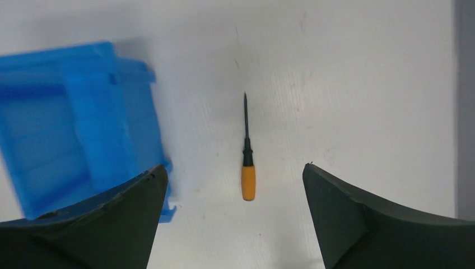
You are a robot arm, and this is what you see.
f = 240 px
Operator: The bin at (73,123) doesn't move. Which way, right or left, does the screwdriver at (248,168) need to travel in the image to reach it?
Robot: left
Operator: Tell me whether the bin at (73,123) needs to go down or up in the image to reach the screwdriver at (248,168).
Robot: down
